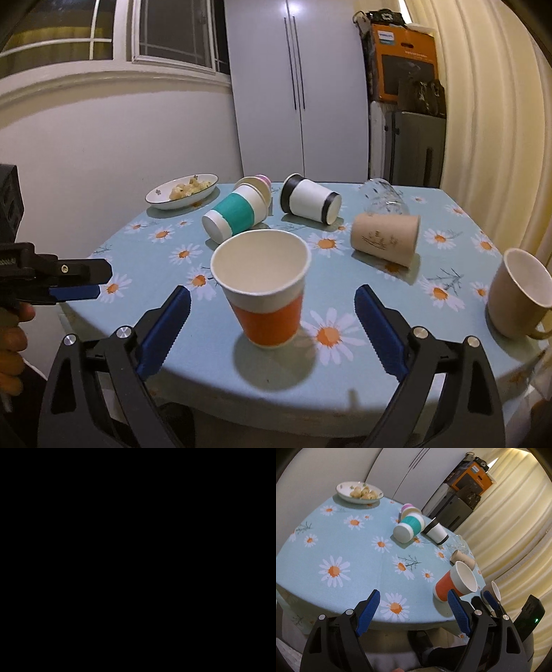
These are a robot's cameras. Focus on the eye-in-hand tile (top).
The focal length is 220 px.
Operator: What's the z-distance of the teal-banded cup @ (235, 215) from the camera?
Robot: 0.325 metres.
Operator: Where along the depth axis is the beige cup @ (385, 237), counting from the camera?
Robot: 0.238 metres.
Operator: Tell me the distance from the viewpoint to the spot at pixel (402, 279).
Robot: 0.231 metres.
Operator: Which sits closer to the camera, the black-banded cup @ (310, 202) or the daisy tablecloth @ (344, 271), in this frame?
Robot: The daisy tablecloth.
